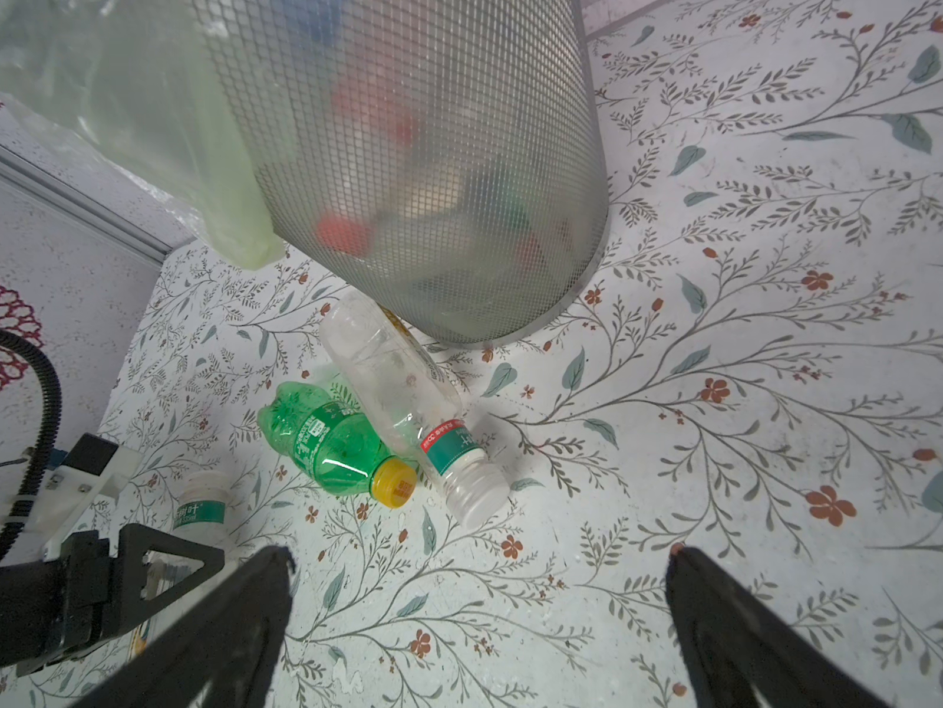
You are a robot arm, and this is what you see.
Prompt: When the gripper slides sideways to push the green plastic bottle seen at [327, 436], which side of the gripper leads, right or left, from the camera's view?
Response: Left

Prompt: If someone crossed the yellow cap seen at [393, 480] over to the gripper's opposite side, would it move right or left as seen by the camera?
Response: Right

